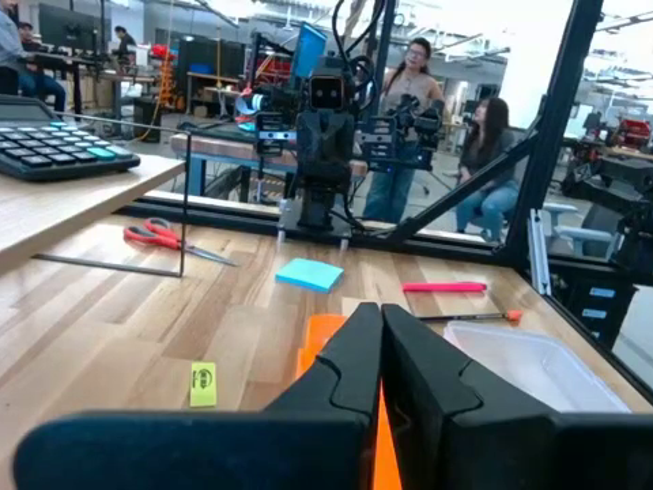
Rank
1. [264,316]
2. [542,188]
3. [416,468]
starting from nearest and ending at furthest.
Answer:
1. [416,468]
2. [264,316]
3. [542,188]

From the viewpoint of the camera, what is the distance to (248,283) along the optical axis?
22.42 inches

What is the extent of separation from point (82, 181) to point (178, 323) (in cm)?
16.5

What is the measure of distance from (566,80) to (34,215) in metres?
0.746

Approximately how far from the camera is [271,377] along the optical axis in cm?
38.7

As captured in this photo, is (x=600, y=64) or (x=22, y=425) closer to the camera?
(x=22, y=425)

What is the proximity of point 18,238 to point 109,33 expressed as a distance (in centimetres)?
419.8

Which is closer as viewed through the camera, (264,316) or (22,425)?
(22,425)

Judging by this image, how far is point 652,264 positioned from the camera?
765 millimetres

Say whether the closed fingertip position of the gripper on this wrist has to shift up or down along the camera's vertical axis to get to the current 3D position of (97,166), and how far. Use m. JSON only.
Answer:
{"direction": "up", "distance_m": 0.088}

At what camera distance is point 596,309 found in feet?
2.613

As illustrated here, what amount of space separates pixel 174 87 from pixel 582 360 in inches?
158.59

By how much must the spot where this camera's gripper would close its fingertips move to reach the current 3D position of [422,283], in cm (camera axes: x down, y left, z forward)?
(3.6, -12.3, 52.0)

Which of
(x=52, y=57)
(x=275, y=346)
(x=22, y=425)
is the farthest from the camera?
(x=52, y=57)

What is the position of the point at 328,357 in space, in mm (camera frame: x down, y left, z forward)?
(19, 0, 75)

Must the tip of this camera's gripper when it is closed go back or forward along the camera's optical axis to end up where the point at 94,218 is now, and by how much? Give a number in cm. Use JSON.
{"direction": "forward", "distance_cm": 21.2}

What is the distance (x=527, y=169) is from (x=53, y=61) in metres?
4.044

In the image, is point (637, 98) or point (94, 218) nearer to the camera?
point (94, 218)

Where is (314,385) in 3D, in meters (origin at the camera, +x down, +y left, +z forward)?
(0.021, 0.002, 0.065)

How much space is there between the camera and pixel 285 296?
547 mm

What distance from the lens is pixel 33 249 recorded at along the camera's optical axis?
256 millimetres

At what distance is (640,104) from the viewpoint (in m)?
3.724

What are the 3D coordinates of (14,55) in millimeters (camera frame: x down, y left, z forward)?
(-1469, 2413, 3511)

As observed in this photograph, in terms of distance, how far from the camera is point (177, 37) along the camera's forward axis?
12.569 ft

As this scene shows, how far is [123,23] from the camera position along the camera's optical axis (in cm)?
371.3

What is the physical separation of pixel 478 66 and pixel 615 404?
3.916 m

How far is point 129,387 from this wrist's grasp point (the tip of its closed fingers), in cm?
31.5
